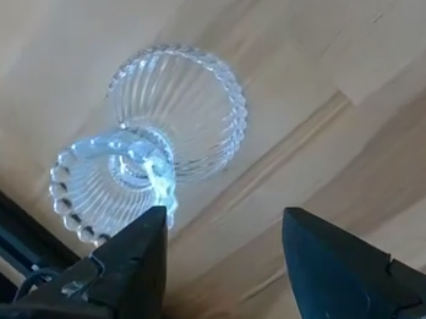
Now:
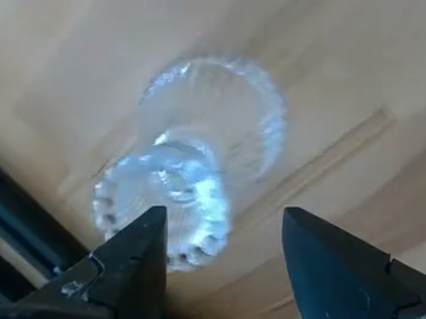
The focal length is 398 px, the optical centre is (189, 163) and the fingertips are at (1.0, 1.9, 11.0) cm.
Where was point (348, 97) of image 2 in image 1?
[303, 82]
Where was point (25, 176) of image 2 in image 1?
out of view
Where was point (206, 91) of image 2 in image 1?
[167, 81]
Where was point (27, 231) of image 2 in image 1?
[3, 230]
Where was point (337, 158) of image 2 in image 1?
[299, 142]
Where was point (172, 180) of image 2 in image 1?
[130, 165]
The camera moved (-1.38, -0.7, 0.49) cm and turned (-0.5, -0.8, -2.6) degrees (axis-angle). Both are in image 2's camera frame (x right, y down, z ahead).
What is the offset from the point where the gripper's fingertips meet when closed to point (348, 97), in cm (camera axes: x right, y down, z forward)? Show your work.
In image 1: (303, 82)
Lens distortion: small
Corrected for the turn = (303, 82) rotated by (0.5, 0.8, 2.6) degrees = (313, 83)
Disparity in x = 313 - 348 = -35 px
Pixels from centre = 313 - 189 = 124 px
Depth = (focal length * move right - pixels from centre * move ahead) / disparity = (398 * (-1.38) - 124 * 0.49) / (-35) = (-549.24 - 60.76) / (-35) = -610 / (-35) = 17.4 cm
Right of the camera = (x - centre x) * depth / focal length = (348 - 189) * 17.4 / 398 = 7.0 cm
Down from the camera = (y - centre y) * depth / focal length = (97 - 163) * 17.4 / 398 = -2.9 cm
From the fingertips = (right, down, depth) - fingertips = (7.0, -2.9, 17.4) - (1.0, 1.9, 11.0) = (6.0, -4.8, 6.4) cm
Between the fingers? no
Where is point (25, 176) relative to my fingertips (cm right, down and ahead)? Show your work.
In image 1: out of view, so can't triangulate
Depth by eye ~ 23.2 cm
Right of the camera = (x - centre x) * depth / focal length = (25 - 189) * 23.2 / 398 = -9.6 cm
Down from the camera = (y - centre y) * depth / focal length = (176 - 163) * 23.2 / 398 = 0.8 cm
From the fingertips = (right, down, depth) - fingertips = (-9.6, 0.8, 23.2) - (1.0, 1.9, 11.0) = (-10.6, -1.1, 12.2) cm
Between the fingers? no
